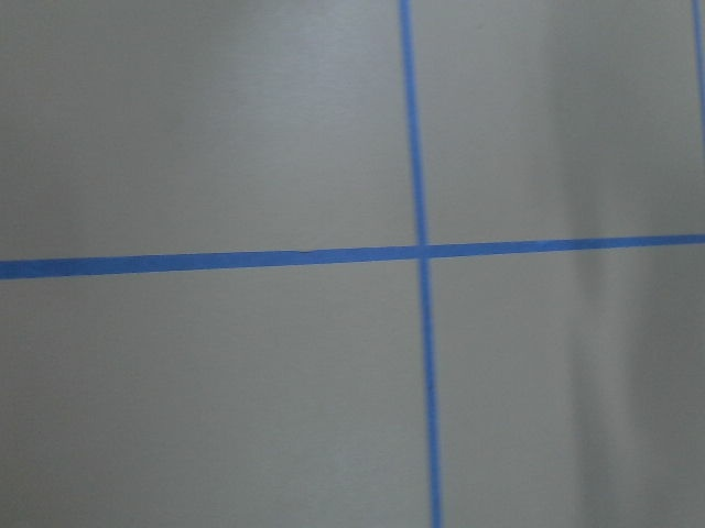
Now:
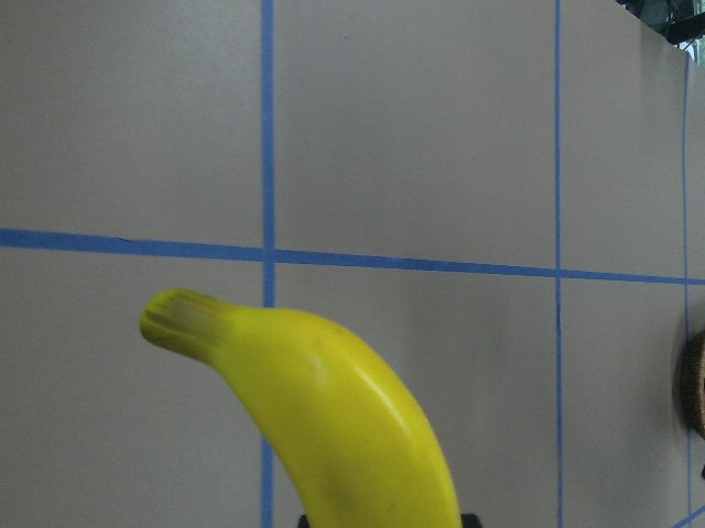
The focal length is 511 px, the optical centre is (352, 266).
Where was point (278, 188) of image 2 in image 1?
[425, 186]
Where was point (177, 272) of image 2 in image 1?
[346, 276]
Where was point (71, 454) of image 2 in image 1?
[275, 450]
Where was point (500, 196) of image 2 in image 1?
[645, 163]
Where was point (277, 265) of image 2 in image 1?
[431, 261]
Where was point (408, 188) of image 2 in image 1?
[549, 168]
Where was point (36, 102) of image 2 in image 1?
[216, 137]
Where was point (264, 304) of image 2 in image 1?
[424, 299]
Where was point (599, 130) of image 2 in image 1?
out of view
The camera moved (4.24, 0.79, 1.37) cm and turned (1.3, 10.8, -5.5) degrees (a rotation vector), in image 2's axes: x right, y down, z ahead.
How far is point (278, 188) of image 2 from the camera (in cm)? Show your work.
In image 1: (425, 186)
Lens distortion: small
With the camera's turn undone = (425, 186) rotated by (-1.3, -10.8, 5.5) degrees = (335, 201)
Shift in x = 335 - 278 = 57 px
Pixels from centre = 335 - 352 = -17 px
Depth = (focal length * move right - pixels from centre * move ahead) / shift = (511 * 4.24 - (-17) * 1.37) / 57 = (2166.64 - (-23.29)) / 57 = 2189.93 / 57 = 38.4 cm
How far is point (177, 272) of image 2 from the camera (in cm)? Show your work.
In image 1: (346, 276)
Lens distortion: small
With the camera's turn undone = (346, 276) rotated by (-1.3, -10.8, 5.5) degrees = (247, 283)
Shift in x = 247 - 177 = 70 px
Pixels from centre = 247 - 352 = -105 px
Depth = (focal length * move right - pixels from centre * move ahead) / shift = (511 * 4.24 - (-105) * 1.37) / 70 = (2166.64 - (-143.85)) / 70 = 2310.49 / 70 = 33.0 cm
